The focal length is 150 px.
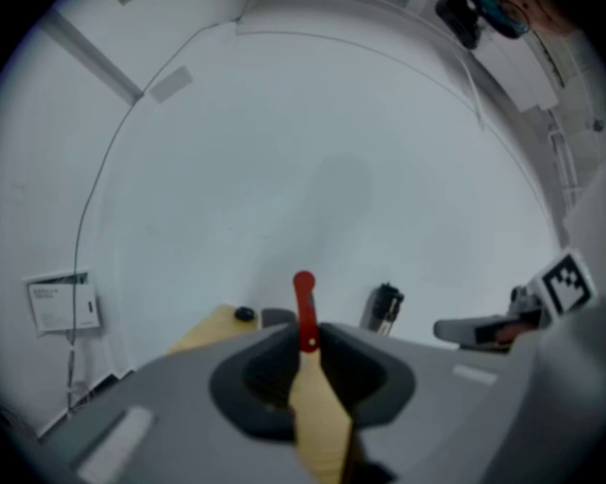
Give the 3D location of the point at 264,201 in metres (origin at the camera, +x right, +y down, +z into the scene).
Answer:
(-0.116, -0.123, 0.460)

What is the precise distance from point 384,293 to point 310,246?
272 mm

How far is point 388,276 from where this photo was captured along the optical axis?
0.484m

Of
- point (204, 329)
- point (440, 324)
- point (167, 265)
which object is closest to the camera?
point (440, 324)

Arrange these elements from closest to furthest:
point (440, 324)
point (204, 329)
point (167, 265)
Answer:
point (440, 324) → point (204, 329) → point (167, 265)

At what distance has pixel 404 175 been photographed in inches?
19.05

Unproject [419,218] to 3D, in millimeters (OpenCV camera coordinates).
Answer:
(426, -90, 489)

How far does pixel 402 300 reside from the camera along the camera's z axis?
40.8 centimetres

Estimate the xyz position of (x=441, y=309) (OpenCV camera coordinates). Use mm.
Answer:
(604, 292, 502)

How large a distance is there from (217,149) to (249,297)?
0.506 meters

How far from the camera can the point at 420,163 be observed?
48.8 centimetres

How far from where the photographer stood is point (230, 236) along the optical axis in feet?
1.497

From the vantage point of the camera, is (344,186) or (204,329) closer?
(204,329)

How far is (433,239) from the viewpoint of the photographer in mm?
493

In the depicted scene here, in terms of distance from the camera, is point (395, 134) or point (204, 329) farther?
point (395, 134)

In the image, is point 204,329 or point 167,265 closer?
point 204,329

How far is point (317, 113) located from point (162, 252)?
736 mm

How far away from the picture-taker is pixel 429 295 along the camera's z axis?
49.6 centimetres

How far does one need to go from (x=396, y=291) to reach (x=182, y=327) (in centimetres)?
75.3

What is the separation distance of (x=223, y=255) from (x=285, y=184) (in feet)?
0.958

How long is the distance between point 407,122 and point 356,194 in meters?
0.441

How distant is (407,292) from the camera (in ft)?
1.606

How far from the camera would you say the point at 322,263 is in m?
0.471
